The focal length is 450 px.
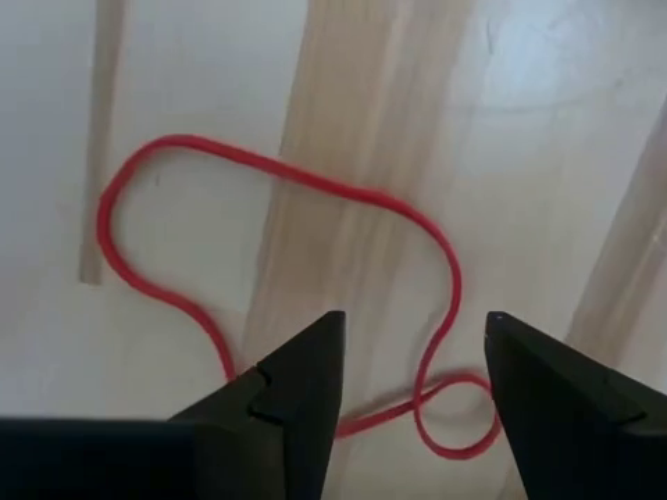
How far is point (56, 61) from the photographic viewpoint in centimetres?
10.4

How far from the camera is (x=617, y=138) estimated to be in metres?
0.107

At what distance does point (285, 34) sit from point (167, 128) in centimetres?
3.5

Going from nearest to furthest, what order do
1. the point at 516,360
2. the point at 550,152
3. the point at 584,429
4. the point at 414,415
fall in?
the point at 584,429 → the point at 516,360 → the point at 550,152 → the point at 414,415

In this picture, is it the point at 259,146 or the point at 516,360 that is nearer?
the point at 516,360

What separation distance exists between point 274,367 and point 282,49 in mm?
70

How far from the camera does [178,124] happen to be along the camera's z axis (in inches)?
4.25

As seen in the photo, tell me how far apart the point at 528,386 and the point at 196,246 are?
8.3 cm

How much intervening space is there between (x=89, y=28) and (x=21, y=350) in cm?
8.3

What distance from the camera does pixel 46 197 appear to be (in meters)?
0.113

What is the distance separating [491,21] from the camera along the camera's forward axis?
10.0 centimetres

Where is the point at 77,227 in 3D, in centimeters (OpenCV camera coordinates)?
(-6.2, -0.6, 11.5)

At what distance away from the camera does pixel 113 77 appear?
105 millimetres

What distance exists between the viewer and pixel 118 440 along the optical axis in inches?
1.44

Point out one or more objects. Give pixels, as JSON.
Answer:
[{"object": "thin red rubber band", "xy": [185, 140]}]

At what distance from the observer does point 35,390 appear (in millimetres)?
129

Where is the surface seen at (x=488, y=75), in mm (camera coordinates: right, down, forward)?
(36, -41, 104)

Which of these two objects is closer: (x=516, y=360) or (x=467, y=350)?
(x=516, y=360)
